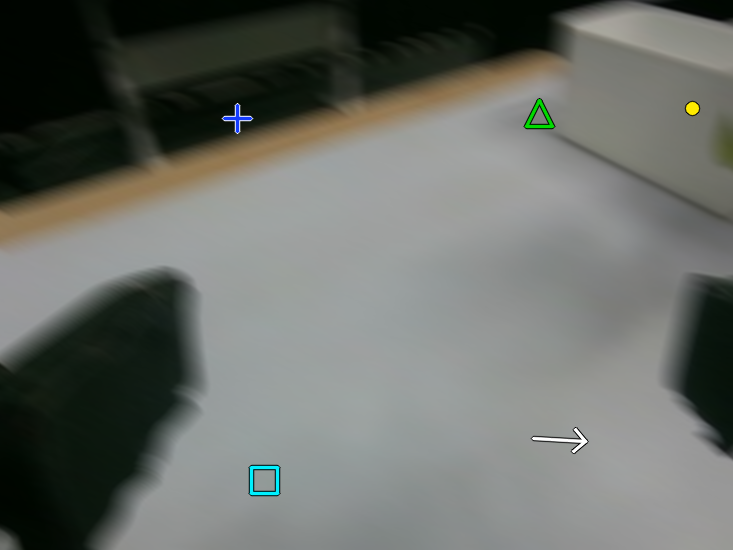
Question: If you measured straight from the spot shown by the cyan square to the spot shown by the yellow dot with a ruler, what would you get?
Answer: Going straight from the spot shown by the cyan square to the spot shown by the yellow dot covers 13.8 in.

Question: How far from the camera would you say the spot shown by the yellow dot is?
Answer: Relative to the camera, the spot shown by the yellow dot sits at a depth of 12.8 in.

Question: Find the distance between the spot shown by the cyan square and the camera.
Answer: The spot shown by the cyan square lies at roughly 8.7 in from the camera.

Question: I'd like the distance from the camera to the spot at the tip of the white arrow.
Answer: From where the picture was taken, the spot at the tip of the white arrow is about 8.9 in away.

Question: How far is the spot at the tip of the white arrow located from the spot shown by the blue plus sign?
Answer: The distance separating the spot at the tip of the white arrow and the spot shown by the blue plus sign is roughly 77.2 in.

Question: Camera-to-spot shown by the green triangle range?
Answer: The image puts the spot shown by the green triangle at a depth of 19.0 in.

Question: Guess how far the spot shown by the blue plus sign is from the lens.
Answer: The spot shown by the blue plus sign sits 77.1 in from the camera.

